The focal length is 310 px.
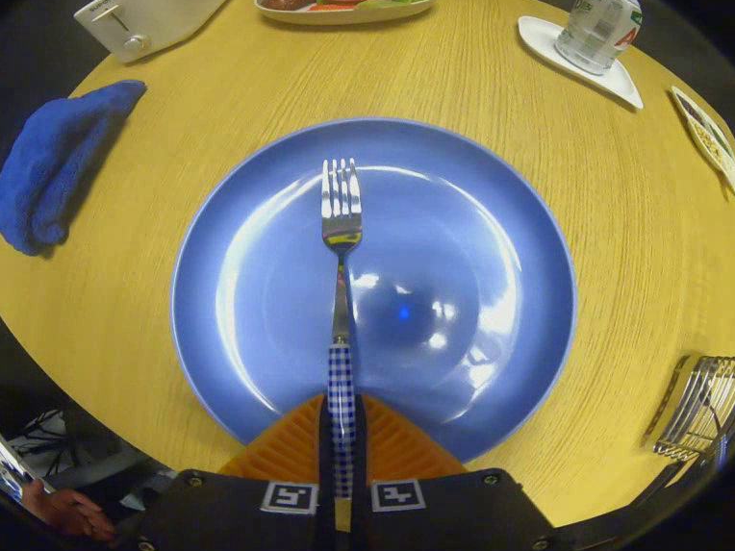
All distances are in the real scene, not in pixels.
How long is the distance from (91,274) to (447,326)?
0.857 ft

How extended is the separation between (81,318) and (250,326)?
0.170 m

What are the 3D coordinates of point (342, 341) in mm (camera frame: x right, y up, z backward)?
(-12, -37, -148)

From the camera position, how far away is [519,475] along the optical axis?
13.9 centimetres

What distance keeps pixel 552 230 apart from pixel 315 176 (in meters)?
0.131

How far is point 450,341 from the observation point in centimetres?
15.4

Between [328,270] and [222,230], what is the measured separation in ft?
0.201

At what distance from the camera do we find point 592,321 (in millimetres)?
156

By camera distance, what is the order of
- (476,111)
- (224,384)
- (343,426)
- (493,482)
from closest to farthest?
(493,482) < (343,426) < (224,384) < (476,111)

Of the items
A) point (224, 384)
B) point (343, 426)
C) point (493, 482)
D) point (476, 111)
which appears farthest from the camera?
point (476, 111)

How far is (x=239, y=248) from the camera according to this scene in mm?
159

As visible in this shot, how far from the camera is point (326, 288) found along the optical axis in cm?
16.1

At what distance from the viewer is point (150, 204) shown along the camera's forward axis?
184mm

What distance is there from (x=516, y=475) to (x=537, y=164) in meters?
0.228

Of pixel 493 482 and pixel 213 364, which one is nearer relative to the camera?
pixel 493 482

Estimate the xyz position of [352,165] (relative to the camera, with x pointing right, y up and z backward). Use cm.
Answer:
(-0.8, 7.0, -16.5)

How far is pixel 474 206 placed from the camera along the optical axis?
16.2 cm

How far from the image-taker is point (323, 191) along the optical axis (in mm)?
163

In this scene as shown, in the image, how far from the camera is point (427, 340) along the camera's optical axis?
155mm

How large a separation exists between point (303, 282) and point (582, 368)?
17.6 cm

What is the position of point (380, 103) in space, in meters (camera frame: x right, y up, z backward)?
(0.011, 0.137, -0.188)

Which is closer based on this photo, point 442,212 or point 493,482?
point 493,482

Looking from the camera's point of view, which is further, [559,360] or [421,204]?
[421,204]
